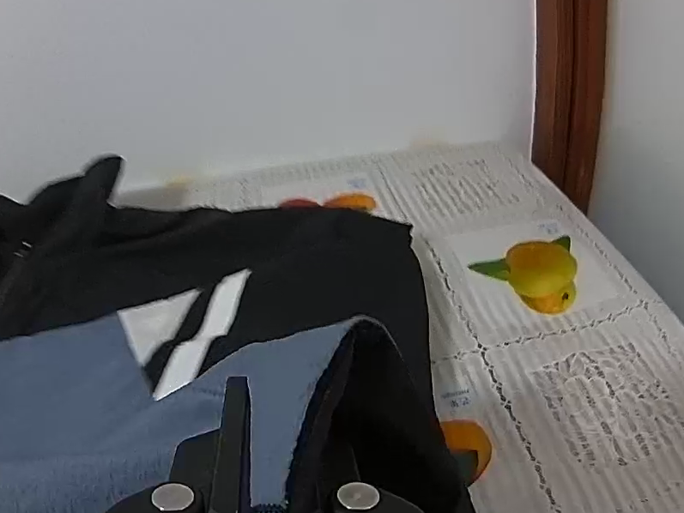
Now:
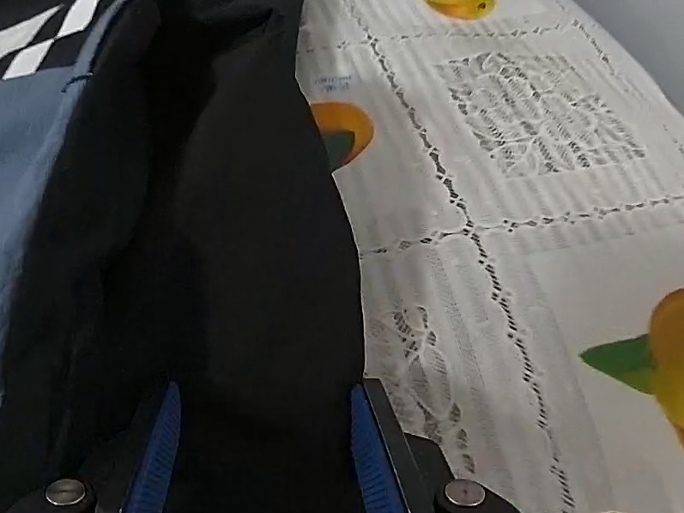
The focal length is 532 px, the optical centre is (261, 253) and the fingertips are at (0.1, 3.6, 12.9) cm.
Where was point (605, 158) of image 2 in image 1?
[661, 442]
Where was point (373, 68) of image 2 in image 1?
[485, 379]
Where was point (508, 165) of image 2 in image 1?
[591, 465]
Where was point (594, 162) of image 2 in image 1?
[653, 449]
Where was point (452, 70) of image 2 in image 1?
[546, 376]
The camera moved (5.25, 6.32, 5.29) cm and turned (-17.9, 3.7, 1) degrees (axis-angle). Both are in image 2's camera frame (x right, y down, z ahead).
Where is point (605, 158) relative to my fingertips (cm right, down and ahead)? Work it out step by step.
Match in image 1: (661, 442)
Lens distortion: too large to triangulate
Depth by eye ≈ 17.5 cm
Right of the camera ≈ 13.6 cm
Down from the camera ≈ -3.8 cm
Offset = (right, down, depth) - fingertips = (13.6, -3.8, 17.5) - (0.1, 3.6, 12.9) = (13.5, -7.4, 4.6) cm
If I closed now, would that point be between the fingertips? no
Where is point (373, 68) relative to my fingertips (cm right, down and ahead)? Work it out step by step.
Match in image 1: (485, 379)
Lens distortion: too large to triangulate
Depth by eye ≈ 22.0 cm
Right of the camera ≈ 4.9 cm
Down from the camera ≈ -8.2 cm
Offset = (right, down, depth) - fingertips = (4.9, -8.2, 22.0) - (0.1, 3.6, 12.9) = (4.8, -11.8, 9.1) cm
If I closed now, would that point be between the fingertips? no
